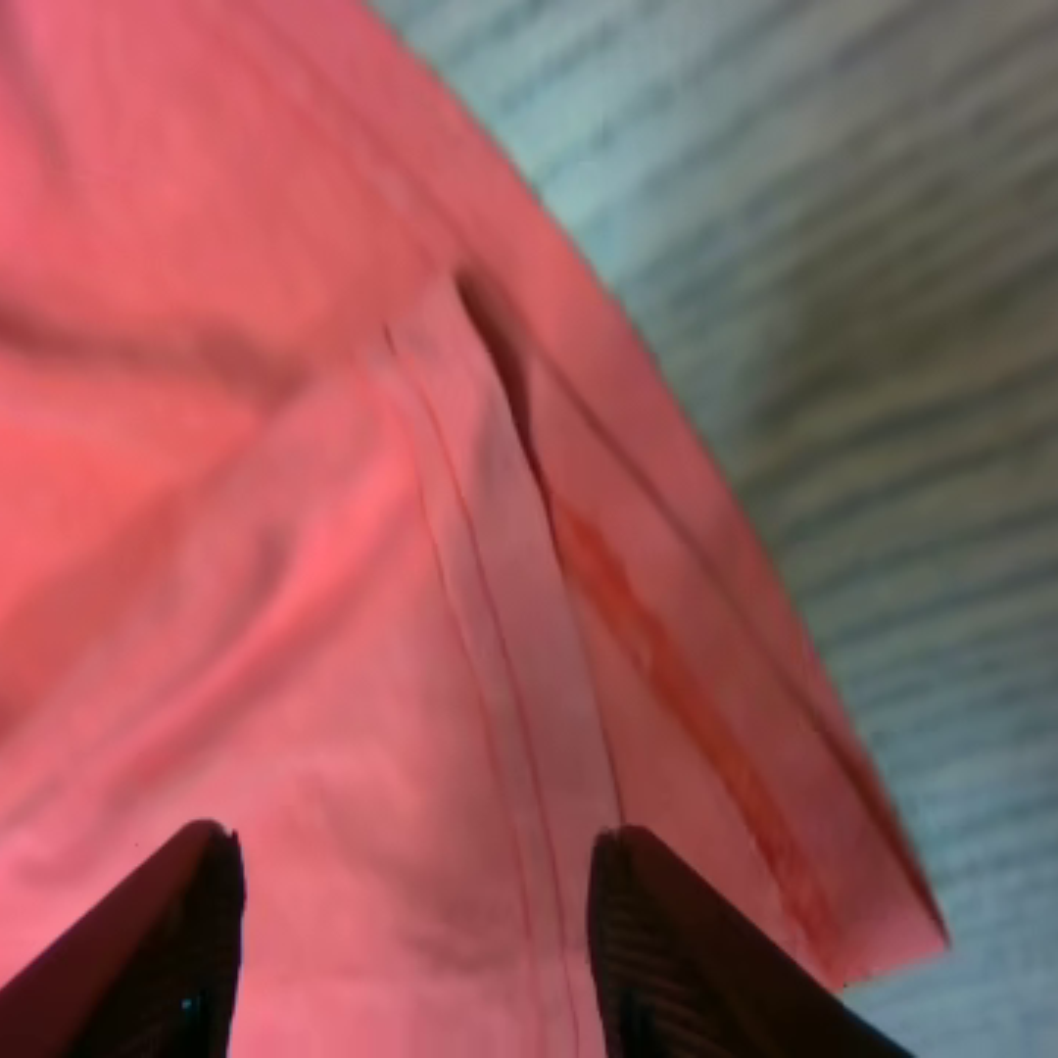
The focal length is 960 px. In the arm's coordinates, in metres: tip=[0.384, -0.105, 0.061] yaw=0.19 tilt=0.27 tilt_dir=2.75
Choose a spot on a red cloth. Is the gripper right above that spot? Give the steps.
Red cloth: at (45, 533)
Spot straight below the gripper: (509, 620)
Offset right in the image ≈ -0.089 m
Offset up in the image ≈ 0.009 m
Image right, in the arm's axes = (cos(yaw), sin(yaw)) = (cos(0.19), sin(0.19)) = (0.982, 0.189)
Image up, in the arm's axes = (-sin(yaw), cos(yaw)) = (-0.189, 0.982)
Move = offset right × image right + offset up × image up = -0.089 × (0.982, 0.189) + 0.009 × (-0.189, 0.982) = (-0.089, -0.008) m
Target = tip + move = (0.384, -0.105) + (-0.089, -0.008) = (0.295, -0.113) m
Length of the move = √((-0.089)² + (-0.008)²) = 0.089 m
Lined up (within 0.02 m)? 0.089 ≥ 0.02, so no
